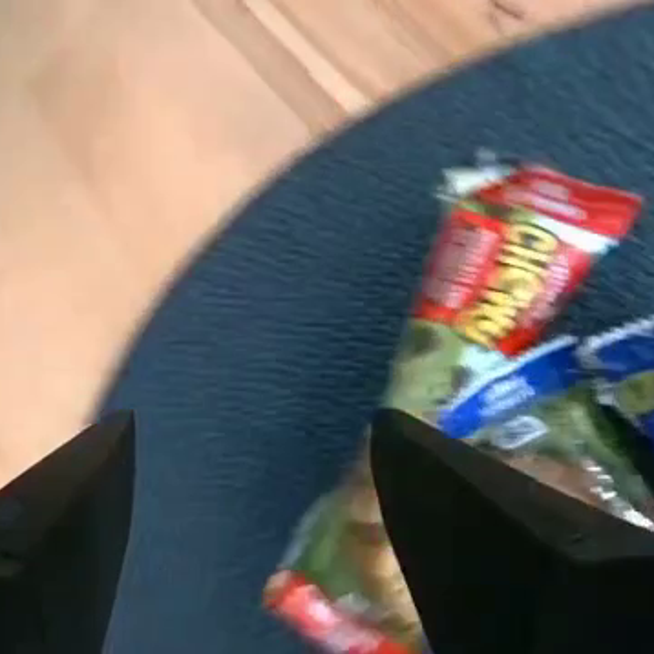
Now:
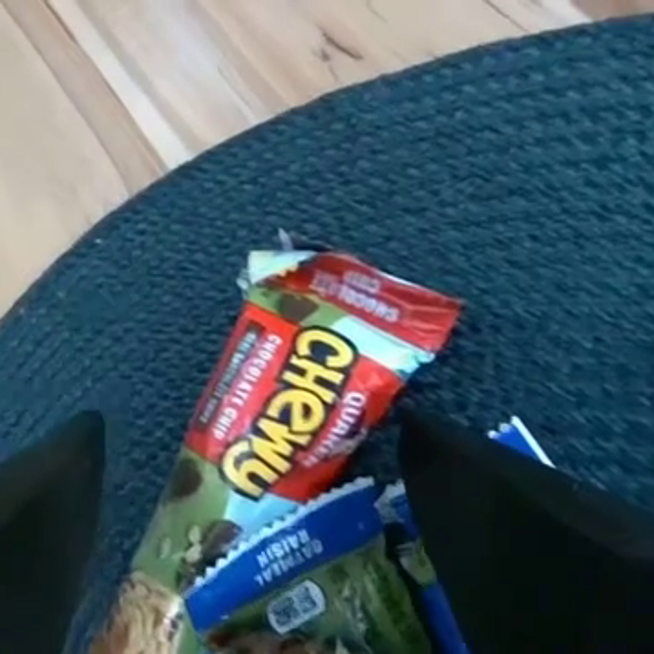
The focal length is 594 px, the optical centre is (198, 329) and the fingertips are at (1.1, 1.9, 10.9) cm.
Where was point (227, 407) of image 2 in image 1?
[453, 285]
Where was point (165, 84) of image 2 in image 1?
[345, 50]
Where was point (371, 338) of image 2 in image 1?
[568, 230]
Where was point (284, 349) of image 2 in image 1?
[496, 240]
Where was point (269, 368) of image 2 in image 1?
[486, 254]
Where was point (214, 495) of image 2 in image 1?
[451, 348]
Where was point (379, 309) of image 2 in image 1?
[568, 210]
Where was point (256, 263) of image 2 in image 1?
[457, 178]
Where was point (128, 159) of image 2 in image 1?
[311, 111]
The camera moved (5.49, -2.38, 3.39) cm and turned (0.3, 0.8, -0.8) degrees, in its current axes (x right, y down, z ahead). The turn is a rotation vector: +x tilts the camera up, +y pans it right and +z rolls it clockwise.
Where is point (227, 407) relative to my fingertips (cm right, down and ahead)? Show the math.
Match in image 1: (453, 285)
Lens distortion: small
With the camera's turn undone = (453, 285) rotated by (-0.3, -0.8, 0.8) degrees = (444, 292)
Disparity in x = 444 - 227 = 217 px
Pixels from centre = 444 - 198 = 246 px
Depth = (focal length · move right - pixels from centre · move ahead) / disparity = (594 · 5.49 - 246 · 3.39) / 217 = (3261.06 - 833.94) / 217 = 2427.12 / 217 = 11.2 cm
Right of the camera = (x - centre x) · depth / focal length = (227 - 198) · 11.2 / 594 = 0.5 cm
Down from the camera = (y - centre y) · depth / focal length = (407 - 329) · 11.2 / 594 = 1.5 cm
From the fingertips = (right, down, depth) - fingertips = (0.5, 1.5, 11.2) - (1.1, 1.9, 10.9) = (-0.6, -0.4, 0.3) cm
Is that point where the fingertips would close? yes
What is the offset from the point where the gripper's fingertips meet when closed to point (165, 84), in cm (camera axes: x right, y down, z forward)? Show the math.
Match in image 1: (345, 50)
Lens distortion: small
With the camera's turn undone = (345, 50) rotated by (-0.3, -0.8, 0.8) degrees = (340, 57)
Disparity in x = 340 - 165 = 175 px
Pixels from centre = 340 - 198 = 142 px
Depth = (focal length · move right - pixels from centre · move ahead) / disparity = (594 · 5.49 - 142 · 3.39) / 175 = (3261.06 - 481.38) / 175 = 2779.68 / 175 = 15.9 cm
Right of the camera = (x - centre x) · depth / focal length = (165 - 198) · 15.9 / 594 = -0.9 cm
Down from the camera = (y - centre y) · depth / focal length = (84 - 329) · 15.9 / 594 = -6.6 cm
From the fingertips = (right, down, depth) - fingertips = (-0.9, -6.6, 15.9) - (1.1, 1.9, 10.9) = (-2.0, -8.5, 5.0) cm
Is that point where the fingertips would close? no
